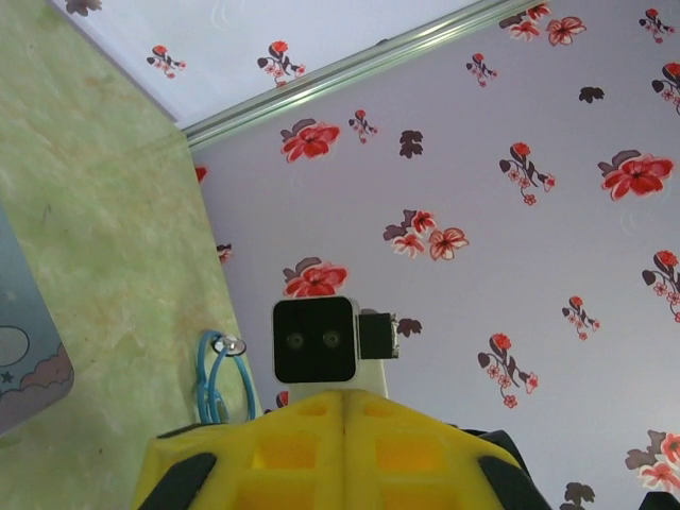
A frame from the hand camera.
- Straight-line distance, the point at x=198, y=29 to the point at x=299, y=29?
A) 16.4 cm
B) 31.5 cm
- A) 16.4 cm
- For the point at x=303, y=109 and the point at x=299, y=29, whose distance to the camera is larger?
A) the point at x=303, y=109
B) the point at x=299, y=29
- A) the point at x=303, y=109
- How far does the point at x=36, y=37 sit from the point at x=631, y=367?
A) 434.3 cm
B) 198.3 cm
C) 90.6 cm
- C) 90.6 cm
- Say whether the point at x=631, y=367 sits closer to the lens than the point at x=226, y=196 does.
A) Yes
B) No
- A) Yes
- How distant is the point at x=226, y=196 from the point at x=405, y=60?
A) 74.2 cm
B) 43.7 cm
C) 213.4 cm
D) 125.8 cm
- B) 43.7 cm
